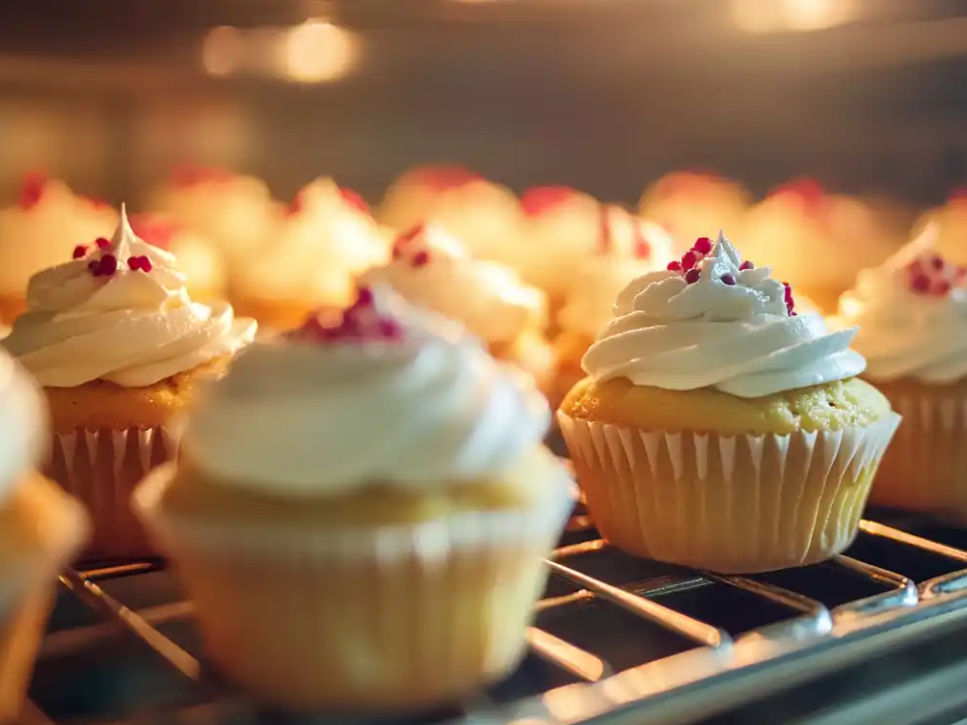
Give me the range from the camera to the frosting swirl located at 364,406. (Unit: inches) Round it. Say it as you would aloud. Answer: Eleven inches
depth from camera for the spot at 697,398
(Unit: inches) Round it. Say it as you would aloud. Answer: Fifteen inches
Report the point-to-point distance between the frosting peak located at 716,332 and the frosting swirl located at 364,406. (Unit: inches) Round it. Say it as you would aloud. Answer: Four inches
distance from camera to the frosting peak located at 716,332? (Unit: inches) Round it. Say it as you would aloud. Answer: Fifteen inches
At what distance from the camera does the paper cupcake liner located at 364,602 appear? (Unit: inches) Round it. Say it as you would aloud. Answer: Twelve inches
